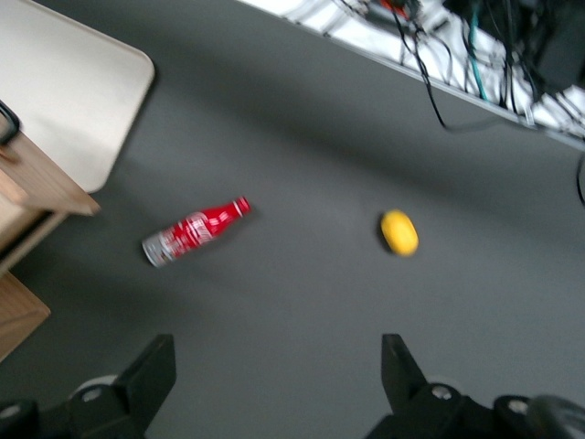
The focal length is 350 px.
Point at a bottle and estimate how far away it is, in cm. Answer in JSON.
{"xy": [195, 233], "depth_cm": 59.2}
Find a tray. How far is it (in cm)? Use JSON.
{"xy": [82, 100], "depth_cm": 62.1}
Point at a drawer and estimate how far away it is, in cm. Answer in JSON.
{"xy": [41, 188], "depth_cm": 37.7}
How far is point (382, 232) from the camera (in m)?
0.67
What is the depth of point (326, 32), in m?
0.66
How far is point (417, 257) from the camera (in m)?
0.68
